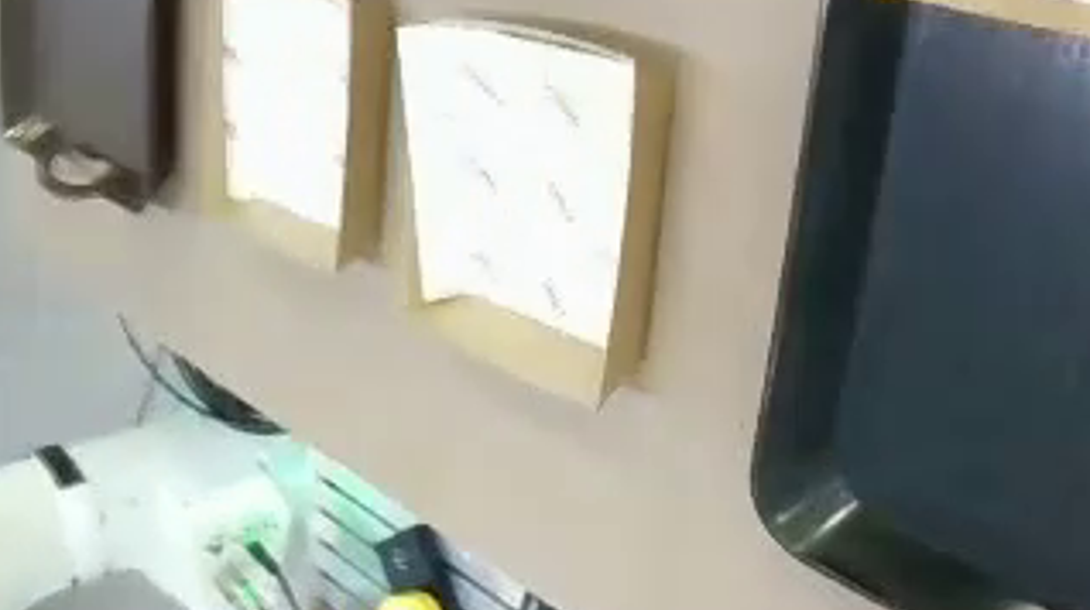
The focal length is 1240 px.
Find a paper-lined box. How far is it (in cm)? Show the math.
Position in the image: (536, 128)
Edges: (508, 367), (538, 33)
Span in pixels = sqrt((538 - 508)**2 + (367 - 33)**2) = 335 px
Actual span ~ 15.0 cm
Distance = focal length * actual span / span in pixels = 1240 * 15.0 / 335 = 55.5 cm
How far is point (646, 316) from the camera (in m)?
0.508
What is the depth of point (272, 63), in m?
0.653
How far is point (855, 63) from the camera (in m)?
0.391
